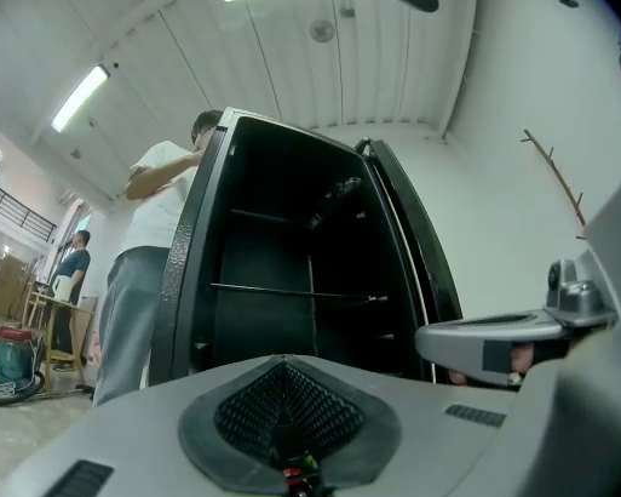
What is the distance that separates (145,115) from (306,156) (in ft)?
8.162

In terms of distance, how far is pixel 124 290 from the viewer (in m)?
0.283

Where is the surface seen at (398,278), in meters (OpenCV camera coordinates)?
(0.158, 0.050, 0.316)

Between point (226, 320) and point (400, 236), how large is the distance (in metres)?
0.429

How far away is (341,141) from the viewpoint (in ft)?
6.456

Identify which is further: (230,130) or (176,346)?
(230,130)

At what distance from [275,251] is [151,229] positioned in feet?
1.158

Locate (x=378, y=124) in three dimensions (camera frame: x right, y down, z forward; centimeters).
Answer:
(86.3, -152.0, 204.4)

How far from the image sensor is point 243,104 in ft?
5.524

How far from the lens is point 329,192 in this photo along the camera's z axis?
1.549 ft

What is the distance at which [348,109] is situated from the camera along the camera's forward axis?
1899mm

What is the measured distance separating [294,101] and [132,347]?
2.379m

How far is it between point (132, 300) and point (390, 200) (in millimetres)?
610

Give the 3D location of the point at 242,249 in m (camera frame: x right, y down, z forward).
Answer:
(-0.196, 0.000, 0.512)

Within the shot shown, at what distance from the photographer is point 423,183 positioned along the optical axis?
1.683m

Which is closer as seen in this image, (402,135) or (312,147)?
(312,147)

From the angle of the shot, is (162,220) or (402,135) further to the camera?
(402,135)

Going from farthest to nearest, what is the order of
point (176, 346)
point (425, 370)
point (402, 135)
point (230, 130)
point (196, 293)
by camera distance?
point (402, 135) → point (230, 130) → point (425, 370) → point (196, 293) → point (176, 346)

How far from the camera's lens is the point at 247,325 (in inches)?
16.52

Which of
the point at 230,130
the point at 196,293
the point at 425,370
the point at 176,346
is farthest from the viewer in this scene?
the point at 230,130

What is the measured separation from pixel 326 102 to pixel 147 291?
234.4 cm

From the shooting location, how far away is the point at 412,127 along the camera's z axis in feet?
6.529

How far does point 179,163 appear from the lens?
479 millimetres
